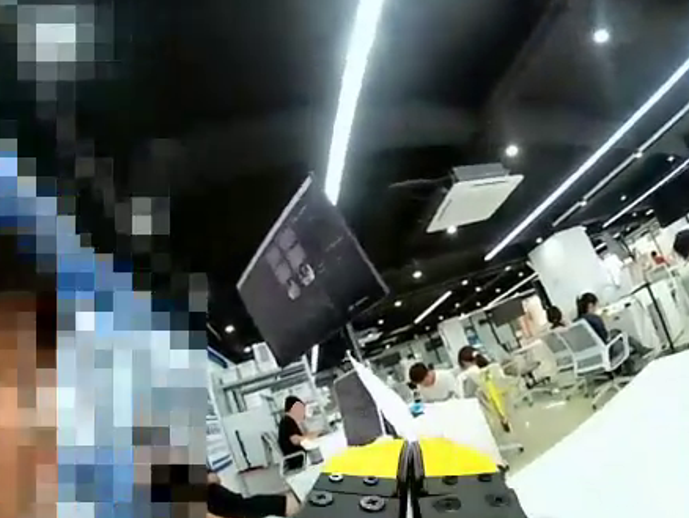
Depth-wise, of the spot at pixel (386, 219) and the spot at pixel (324, 129), the nearer is the spot at pixel (324, 129).
The spot at pixel (324, 129) and the spot at pixel (342, 515) are 2.56 meters apart.
The front-to-back separation from the spot at pixel (680, 273) back to the spot at pixel (625, 111) is 1.32 meters.
